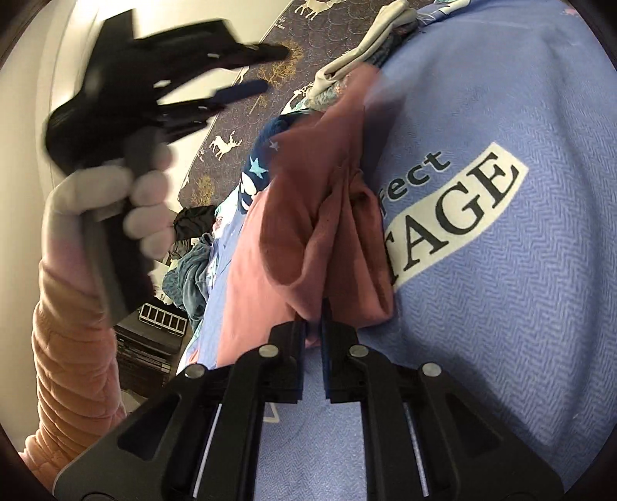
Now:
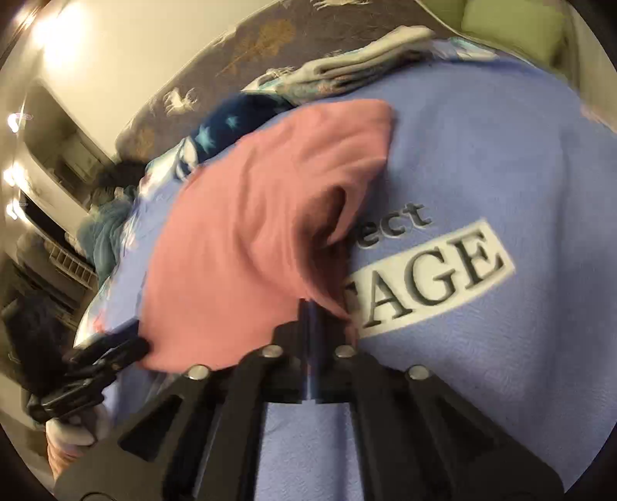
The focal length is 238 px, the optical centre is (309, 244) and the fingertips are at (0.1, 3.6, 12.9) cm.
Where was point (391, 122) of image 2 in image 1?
[400, 94]
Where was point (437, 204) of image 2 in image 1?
[452, 146]
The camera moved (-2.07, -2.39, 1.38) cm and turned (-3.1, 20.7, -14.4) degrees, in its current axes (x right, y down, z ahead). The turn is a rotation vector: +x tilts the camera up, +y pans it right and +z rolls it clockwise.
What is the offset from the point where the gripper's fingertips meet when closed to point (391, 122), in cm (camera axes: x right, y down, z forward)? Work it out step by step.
Match in image 1: (400, 94)
Lens distortion: too large to triangulate
Estimated depth: about 18.0 cm
Right of the camera: about 7.3 cm
Down from the camera: about -10.7 cm
From the fingertips = (right, down, depth) - fingertips = (7.3, -10.7, 18.0) - (0.1, 3.6, 12.9) = (7.2, -14.3, 5.1) cm
Between the fingers? no
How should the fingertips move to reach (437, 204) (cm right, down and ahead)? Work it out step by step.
Match in image 1: (452, 146)
Lens distortion: too large to triangulate
Estimated depth: about 11.6 cm
Right of the camera: about 7.1 cm
Down from the camera: about -2.2 cm
From the fingertips = (right, down, depth) - fingertips = (7.1, -2.2, 11.6) - (0.1, 3.6, 12.9) = (7.0, -5.8, -1.3) cm
Between the fingers? no
